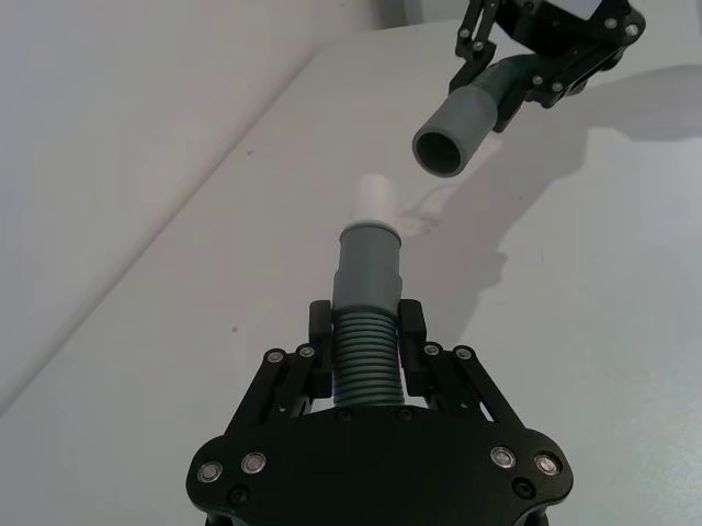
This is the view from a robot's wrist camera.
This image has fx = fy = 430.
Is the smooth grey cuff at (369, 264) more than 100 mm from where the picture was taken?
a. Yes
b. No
a.
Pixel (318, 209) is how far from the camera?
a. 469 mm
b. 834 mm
a.
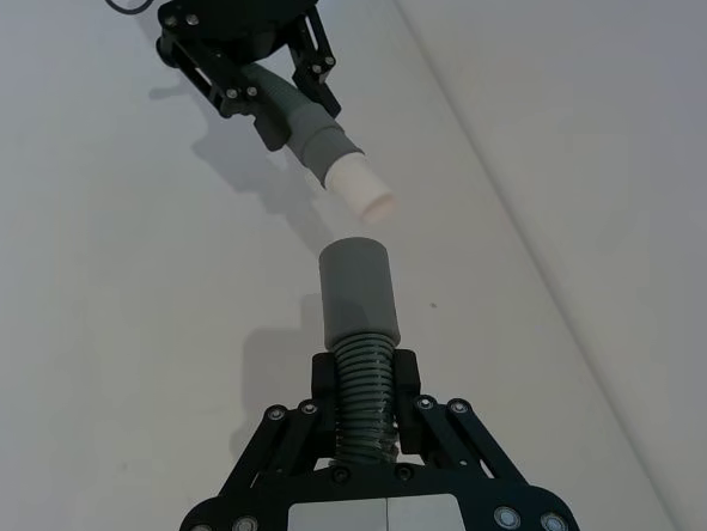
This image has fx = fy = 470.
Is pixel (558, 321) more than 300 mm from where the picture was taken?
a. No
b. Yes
b.
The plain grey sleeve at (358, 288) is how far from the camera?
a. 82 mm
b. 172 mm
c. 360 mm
b.
